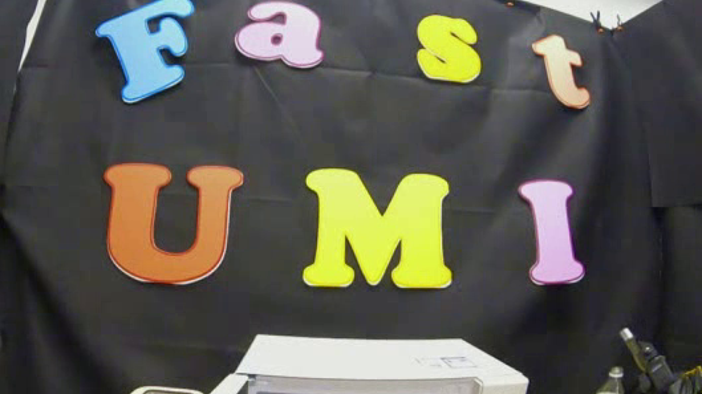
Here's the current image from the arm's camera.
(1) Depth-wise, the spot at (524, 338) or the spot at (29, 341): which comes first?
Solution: spot at (29, 341)
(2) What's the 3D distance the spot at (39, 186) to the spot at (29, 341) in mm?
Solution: 408
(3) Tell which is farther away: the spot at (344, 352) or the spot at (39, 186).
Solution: spot at (39, 186)
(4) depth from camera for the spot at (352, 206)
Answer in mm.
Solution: 935
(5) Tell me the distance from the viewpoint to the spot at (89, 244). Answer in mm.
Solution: 772
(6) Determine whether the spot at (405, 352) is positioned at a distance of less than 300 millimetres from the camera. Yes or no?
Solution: no
